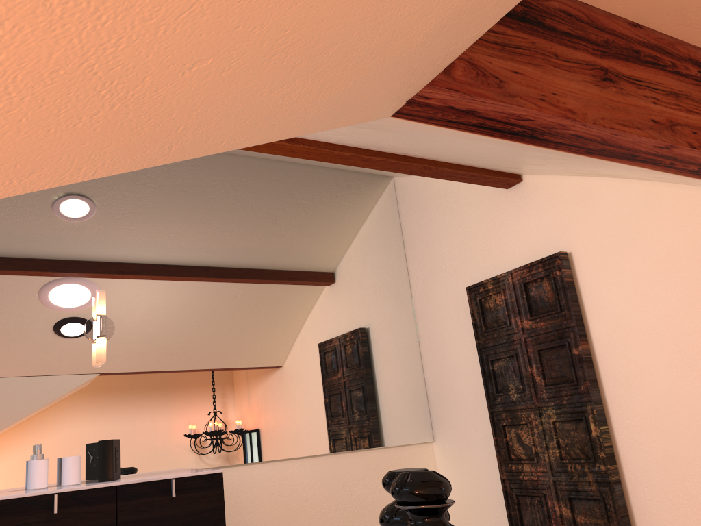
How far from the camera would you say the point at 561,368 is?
8.62 feet

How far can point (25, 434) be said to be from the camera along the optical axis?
8.26 feet

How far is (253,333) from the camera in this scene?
10.3 feet

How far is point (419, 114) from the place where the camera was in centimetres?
123

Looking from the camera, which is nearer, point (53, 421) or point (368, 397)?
point (53, 421)

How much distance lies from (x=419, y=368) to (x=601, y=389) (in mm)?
1230

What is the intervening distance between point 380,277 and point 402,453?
1024mm

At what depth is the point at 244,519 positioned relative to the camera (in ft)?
9.46

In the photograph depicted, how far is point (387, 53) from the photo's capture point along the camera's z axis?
79 centimetres

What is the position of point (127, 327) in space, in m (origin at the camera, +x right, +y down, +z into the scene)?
(-1.04, 0.19, 2.84)

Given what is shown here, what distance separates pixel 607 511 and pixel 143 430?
2014mm

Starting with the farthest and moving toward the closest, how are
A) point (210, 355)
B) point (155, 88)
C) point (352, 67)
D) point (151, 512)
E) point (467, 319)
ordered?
1. point (467, 319)
2. point (210, 355)
3. point (151, 512)
4. point (352, 67)
5. point (155, 88)

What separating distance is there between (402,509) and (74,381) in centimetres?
196

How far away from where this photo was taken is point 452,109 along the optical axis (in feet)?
4.04

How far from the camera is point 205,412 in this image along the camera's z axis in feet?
9.52

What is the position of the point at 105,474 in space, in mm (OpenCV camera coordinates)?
(-984, 750, 2432)

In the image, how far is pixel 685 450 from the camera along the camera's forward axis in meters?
2.22

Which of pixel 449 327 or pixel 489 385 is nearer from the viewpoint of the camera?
pixel 489 385

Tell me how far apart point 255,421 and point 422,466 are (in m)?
1.03

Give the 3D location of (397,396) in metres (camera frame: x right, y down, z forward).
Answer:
(0.27, 0.62, 3.45)

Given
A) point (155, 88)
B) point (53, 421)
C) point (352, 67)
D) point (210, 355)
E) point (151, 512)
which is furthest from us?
point (210, 355)

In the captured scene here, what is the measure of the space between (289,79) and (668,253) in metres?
2.05
